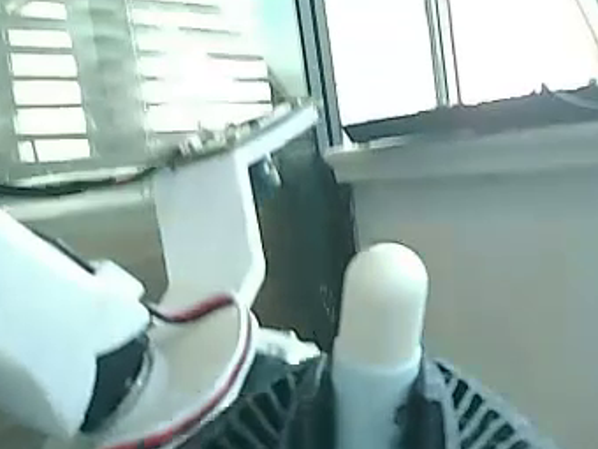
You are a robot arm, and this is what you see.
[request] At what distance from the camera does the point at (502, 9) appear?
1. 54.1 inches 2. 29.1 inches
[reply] 2
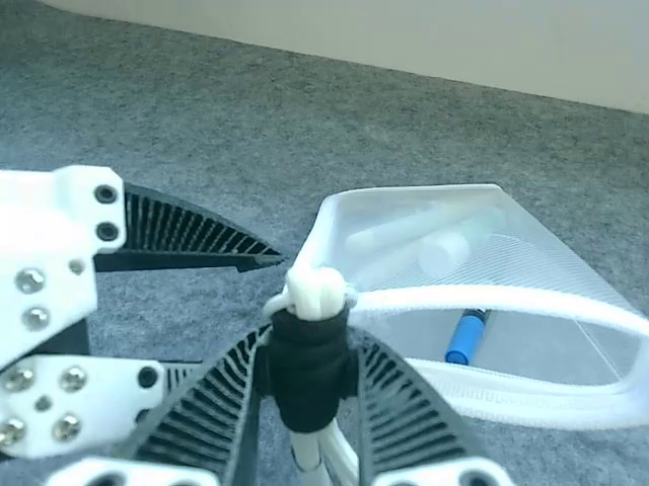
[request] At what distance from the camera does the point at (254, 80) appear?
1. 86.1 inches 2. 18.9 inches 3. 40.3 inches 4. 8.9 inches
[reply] 2
